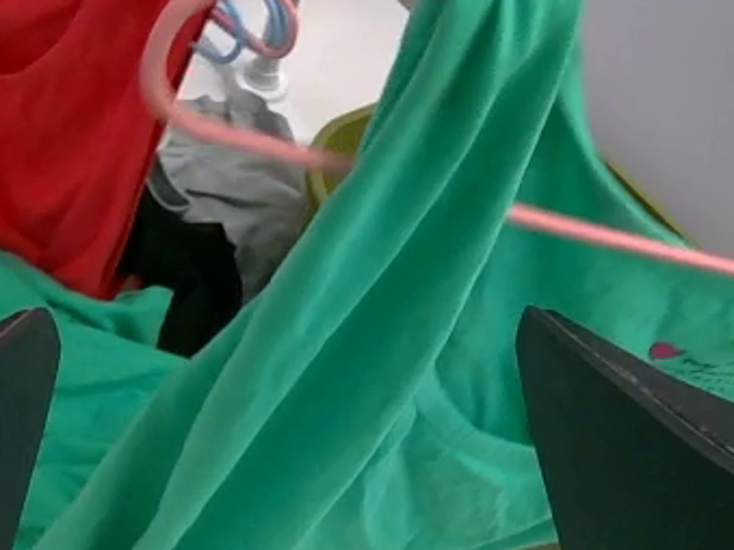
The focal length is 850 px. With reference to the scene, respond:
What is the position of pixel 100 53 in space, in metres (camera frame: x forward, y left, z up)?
(0.435, 0.142, 0.118)

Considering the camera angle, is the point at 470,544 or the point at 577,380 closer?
the point at 577,380

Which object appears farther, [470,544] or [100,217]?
[100,217]

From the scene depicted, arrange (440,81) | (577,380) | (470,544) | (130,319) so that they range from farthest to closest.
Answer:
1. (130,319)
2. (470,544)
3. (440,81)
4. (577,380)

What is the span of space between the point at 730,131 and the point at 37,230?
69.5 centimetres

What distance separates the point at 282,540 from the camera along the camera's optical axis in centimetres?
28.7

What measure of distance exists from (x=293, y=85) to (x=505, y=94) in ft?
2.413

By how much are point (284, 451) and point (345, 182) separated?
106 mm

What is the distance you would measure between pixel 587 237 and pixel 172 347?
1.439 ft

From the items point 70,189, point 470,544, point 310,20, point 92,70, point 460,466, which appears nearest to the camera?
point 460,466

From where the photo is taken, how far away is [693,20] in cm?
88.1

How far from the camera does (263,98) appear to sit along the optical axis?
0.826 metres

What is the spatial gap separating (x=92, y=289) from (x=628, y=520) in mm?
485

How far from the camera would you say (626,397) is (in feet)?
0.344

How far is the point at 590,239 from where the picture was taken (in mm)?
231

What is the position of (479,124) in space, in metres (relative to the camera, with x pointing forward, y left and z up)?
(0.177, -0.023, 0.031)

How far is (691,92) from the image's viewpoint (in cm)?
90.8

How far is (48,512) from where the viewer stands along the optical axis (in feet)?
1.629

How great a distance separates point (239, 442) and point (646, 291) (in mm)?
127

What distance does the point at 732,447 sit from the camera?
0.294 feet

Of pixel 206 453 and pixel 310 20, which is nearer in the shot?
pixel 206 453

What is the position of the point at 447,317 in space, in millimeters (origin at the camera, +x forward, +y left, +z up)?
(218, -20, -10)

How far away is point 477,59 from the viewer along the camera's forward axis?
0.166 meters
